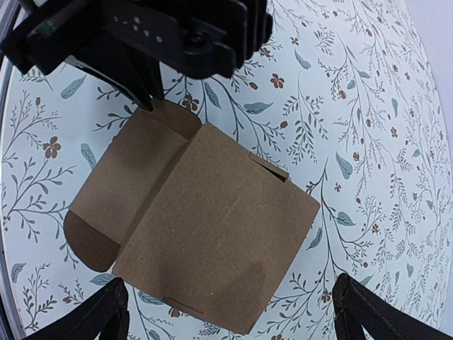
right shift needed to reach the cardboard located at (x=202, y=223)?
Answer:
No.
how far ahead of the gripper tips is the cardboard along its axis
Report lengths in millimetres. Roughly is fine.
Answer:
50
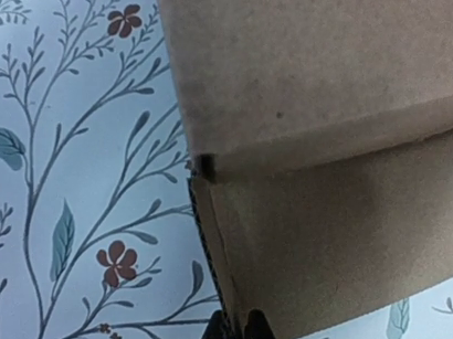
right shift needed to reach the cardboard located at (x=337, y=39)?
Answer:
Yes.
